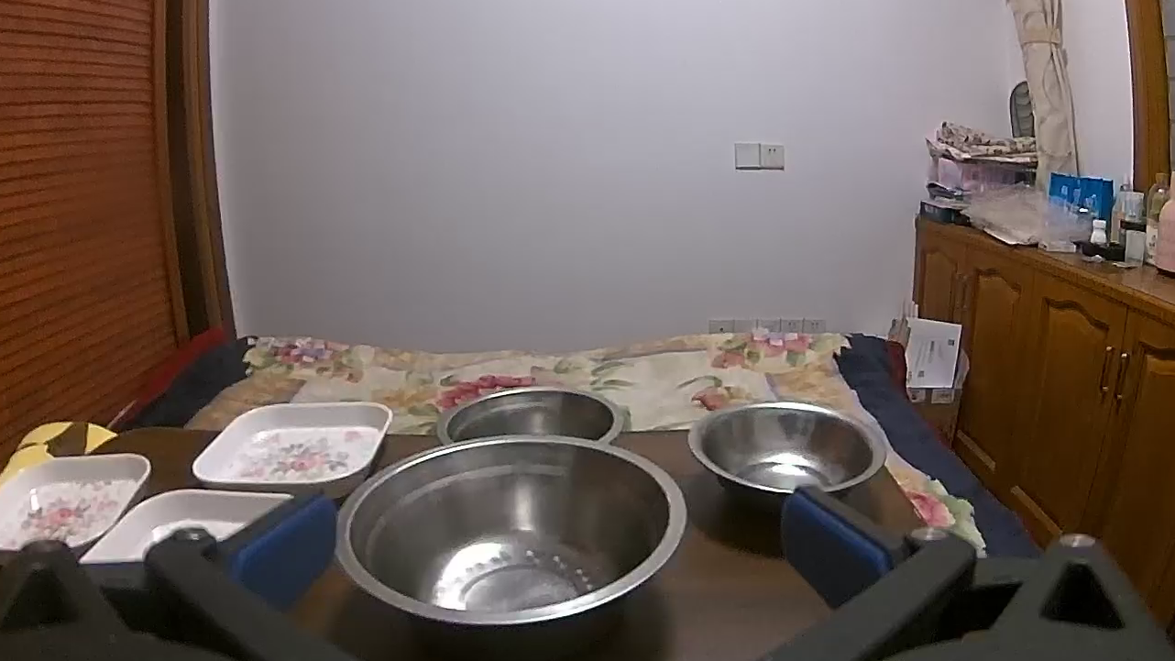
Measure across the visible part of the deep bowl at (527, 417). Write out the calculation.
Physical size ≈ 13.5 cm
Edge pixels: (442, 415), (627, 414)
Apparent size = √((627 - 442)² + (415 - 414)²) = 185 px
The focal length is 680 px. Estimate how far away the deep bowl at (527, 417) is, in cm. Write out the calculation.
Distance = focal length × physical size / apparent size = 680 × 13.5 / 185 = 49.6 cm
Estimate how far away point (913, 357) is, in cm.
199.1
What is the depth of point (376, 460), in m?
0.51
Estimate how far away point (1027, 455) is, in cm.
144.5
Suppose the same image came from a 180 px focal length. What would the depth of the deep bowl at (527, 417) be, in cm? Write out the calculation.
Distance = focal length × physical size / apparent size = 180 × 13.5 / 185 = 13.1 cm
